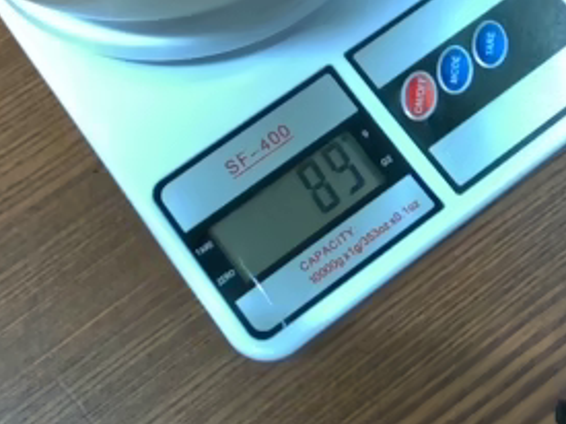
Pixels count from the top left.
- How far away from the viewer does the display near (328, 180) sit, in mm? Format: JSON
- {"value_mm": 198}
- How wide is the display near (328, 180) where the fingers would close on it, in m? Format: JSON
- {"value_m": 0.02}
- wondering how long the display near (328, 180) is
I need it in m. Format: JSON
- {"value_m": 0.05}
